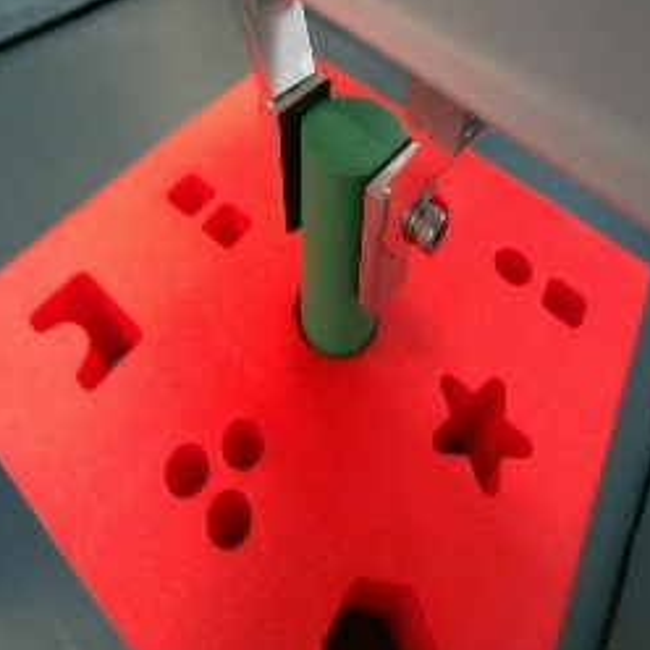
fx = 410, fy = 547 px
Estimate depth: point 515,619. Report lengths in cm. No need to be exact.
13 cm
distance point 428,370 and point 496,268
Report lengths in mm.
67 mm
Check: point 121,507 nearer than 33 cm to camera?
yes
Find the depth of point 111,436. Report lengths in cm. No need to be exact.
14 cm
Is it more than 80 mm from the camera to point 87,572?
yes
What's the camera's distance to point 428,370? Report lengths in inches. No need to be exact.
6 in
